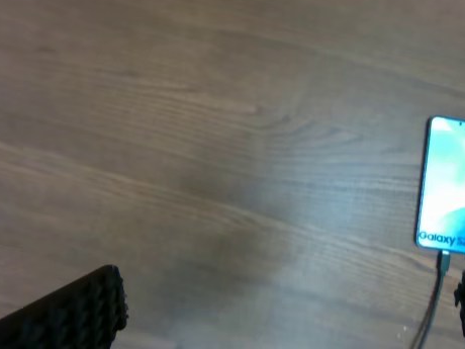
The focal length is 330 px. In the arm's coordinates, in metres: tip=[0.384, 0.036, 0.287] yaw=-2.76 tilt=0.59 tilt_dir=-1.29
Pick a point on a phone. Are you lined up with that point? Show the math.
Phone: pixel (456, 156)
Spot straight below the gripper: (264, 229)
Gap right in the picture ≈ 0.225 m
Gap up in the picture ≈ 0.088 m
Picture right, in the arm's axes = (cos(yaw), sin(yaw)) = (cos(-2.76), sin(-2.76)) = (-0.928, -0.372)
Picture up, in the arm's axes = (-sin(yaw), cos(yaw)) = (0.372, -0.928)
Move = gap right × picture right + gap up × picture up = 0.225 × (-0.928, -0.372) + 0.088 × (0.372, -0.928) = (-0.176, -0.165) m
New position = tip + move = (0.384, 0.036) + (-0.176, -0.165) = (0.208, -0.129) m
Distance to move = √((-0.176)² + (-0.165)²) = 0.241 m
Lined up (within 0.02 m)? 0.241 ≥ 0.02, so no
